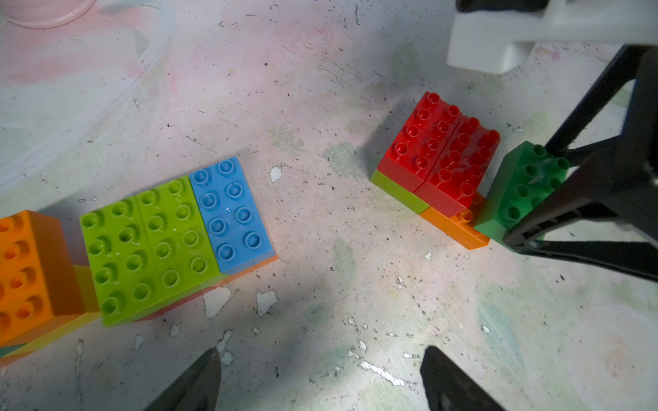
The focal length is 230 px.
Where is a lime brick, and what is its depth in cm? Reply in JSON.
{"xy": [398, 192], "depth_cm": 18.0}
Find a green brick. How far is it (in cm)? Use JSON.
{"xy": [523, 185], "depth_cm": 14.1}
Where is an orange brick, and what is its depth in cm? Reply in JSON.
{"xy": [460, 228], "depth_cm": 16.8}
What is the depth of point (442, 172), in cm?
15.3
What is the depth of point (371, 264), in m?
0.17
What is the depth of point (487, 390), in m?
0.16
